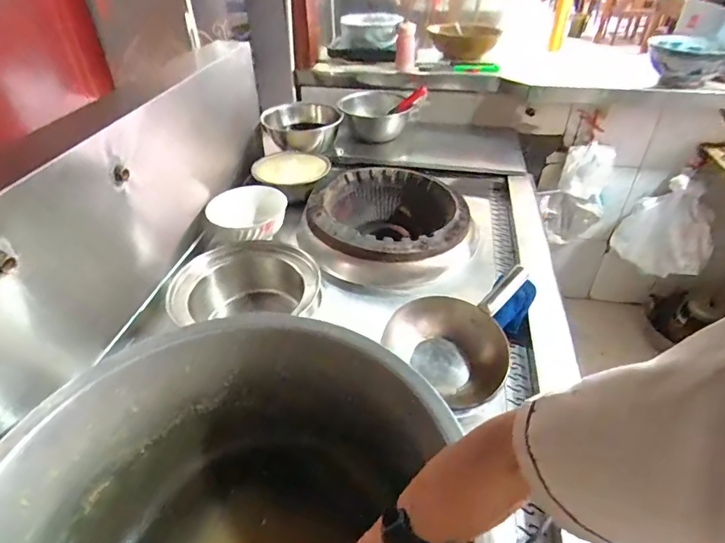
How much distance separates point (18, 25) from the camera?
1786mm

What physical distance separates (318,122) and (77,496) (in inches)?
50.28

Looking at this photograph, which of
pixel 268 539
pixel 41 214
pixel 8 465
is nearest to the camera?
pixel 8 465

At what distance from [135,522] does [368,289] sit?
585 mm

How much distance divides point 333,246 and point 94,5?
1758 millimetres

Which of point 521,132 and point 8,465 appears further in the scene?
point 521,132

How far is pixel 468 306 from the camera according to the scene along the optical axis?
2.522ft

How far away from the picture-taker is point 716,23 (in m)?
1.480

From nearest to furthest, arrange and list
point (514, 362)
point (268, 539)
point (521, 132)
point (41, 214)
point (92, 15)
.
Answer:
point (268, 539), point (514, 362), point (41, 214), point (521, 132), point (92, 15)

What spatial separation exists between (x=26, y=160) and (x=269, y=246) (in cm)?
93.1

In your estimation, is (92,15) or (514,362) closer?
(514,362)

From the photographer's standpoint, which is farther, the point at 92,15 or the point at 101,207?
the point at 92,15

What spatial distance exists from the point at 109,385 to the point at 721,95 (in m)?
1.959

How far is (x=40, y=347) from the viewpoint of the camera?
88.7cm

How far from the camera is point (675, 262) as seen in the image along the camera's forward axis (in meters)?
1.806

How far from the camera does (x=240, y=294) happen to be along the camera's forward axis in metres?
1.018

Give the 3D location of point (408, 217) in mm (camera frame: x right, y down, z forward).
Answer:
(140, -166, 1350)

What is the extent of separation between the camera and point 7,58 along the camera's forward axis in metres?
1.856

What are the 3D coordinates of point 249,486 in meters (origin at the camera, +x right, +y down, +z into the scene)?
(-0.188, 0.358, 0.733)

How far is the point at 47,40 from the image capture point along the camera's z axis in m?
1.832

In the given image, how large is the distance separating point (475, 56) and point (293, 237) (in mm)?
1482

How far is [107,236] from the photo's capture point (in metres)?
0.995

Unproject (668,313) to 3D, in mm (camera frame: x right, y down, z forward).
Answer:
(1224, 166, 1764)
